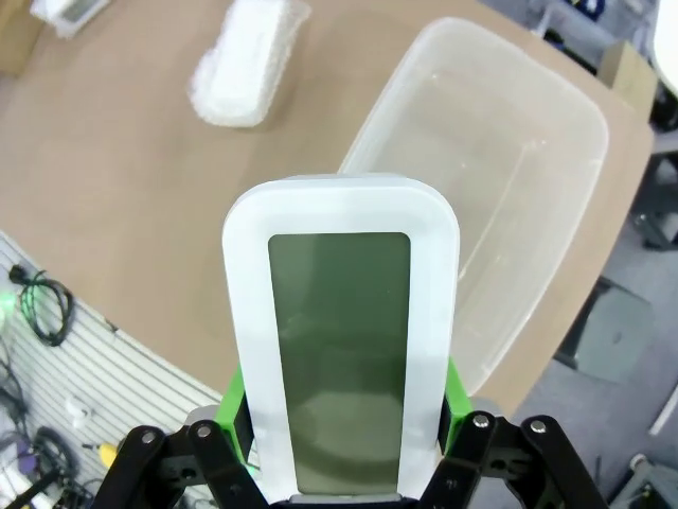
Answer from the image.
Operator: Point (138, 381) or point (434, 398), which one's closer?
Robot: point (434, 398)
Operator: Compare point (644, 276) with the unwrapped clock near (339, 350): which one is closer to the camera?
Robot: the unwrapped clock near (339, 350)
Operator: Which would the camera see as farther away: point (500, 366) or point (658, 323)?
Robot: point (658, 323)
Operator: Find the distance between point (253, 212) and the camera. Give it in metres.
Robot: 0.10 meters
